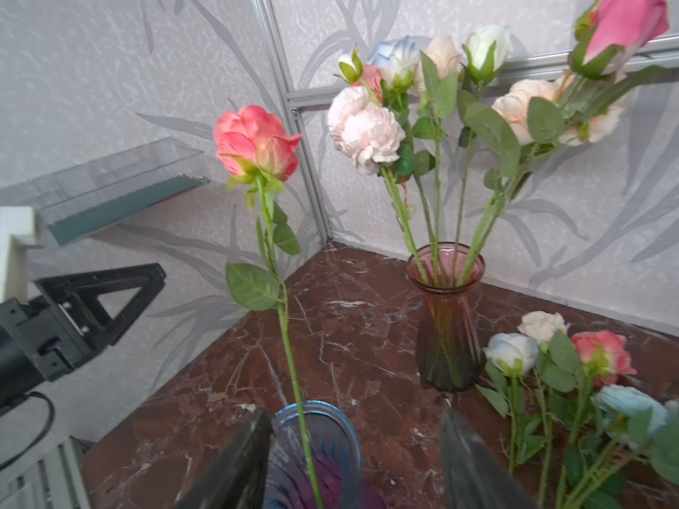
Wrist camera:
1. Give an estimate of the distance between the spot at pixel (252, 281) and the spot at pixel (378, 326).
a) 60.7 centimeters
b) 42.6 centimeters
b)
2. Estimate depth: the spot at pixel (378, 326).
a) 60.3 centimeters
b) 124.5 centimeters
a)
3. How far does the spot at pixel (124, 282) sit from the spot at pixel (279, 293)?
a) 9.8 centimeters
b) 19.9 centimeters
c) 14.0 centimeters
c)
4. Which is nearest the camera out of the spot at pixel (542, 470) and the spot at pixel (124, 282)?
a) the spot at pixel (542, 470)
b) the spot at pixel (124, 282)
b)
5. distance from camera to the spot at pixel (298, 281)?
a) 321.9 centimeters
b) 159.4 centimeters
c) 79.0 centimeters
c)
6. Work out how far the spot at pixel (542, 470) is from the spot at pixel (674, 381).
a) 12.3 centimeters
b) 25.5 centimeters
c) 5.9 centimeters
b)
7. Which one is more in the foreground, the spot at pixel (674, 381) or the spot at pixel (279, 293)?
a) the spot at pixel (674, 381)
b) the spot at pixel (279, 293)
b)
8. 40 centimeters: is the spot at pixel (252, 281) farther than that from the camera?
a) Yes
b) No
b)
